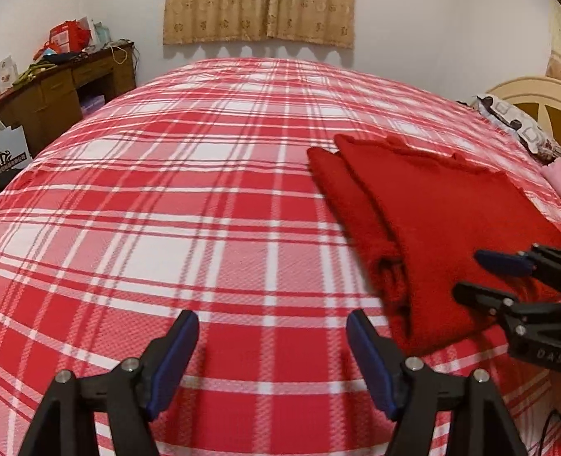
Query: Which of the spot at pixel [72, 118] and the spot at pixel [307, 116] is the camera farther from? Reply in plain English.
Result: The farther one is the spot at pixel [72, 118].
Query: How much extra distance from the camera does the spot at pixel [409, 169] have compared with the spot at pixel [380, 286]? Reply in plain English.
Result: It's 0.113 m farther away.
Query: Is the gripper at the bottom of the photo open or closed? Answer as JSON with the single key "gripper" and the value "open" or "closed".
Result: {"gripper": "open"}
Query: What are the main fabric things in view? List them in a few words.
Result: plaid bed cover, red cloth, curtains, patterned pillow
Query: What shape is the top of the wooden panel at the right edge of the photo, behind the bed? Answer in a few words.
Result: curved, like an arch
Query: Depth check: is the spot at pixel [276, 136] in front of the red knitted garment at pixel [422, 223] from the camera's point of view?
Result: No.
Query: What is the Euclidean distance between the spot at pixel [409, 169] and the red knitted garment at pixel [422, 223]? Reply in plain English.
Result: About 0.124 m.
